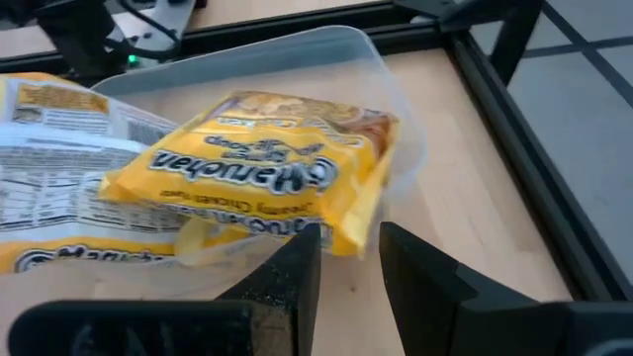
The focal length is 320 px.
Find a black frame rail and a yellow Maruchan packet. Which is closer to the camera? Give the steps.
Black frame rail: at (399, 35), depth ~ 31.6 cm
Yellow Maruchan packet: at (271, 166), depth ~ 14.2 cm
Depths: 14.2 < 31.6
Closer to the camera: yellow Maruchan packet
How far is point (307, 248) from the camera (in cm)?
8.3
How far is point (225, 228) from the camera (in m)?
0.172
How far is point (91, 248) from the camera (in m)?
0.137
